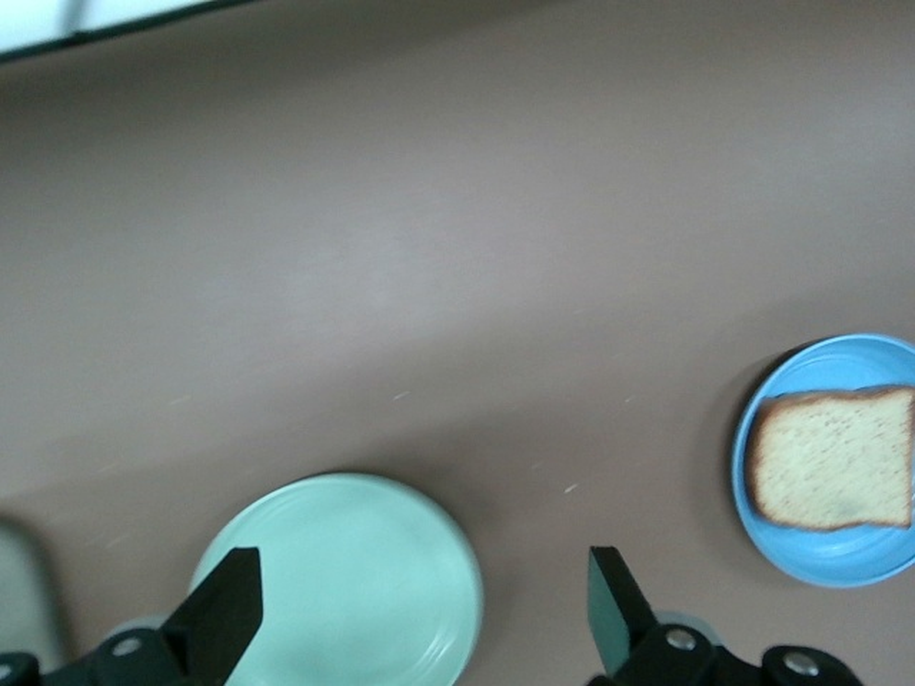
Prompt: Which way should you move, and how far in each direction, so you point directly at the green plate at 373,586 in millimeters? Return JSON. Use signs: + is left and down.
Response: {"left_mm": 56, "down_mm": 137}

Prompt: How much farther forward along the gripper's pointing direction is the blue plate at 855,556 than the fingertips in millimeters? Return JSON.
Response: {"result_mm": 272}

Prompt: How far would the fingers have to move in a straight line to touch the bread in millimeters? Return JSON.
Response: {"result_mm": 397}

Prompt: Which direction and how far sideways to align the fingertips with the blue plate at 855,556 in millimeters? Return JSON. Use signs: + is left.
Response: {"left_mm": -330}

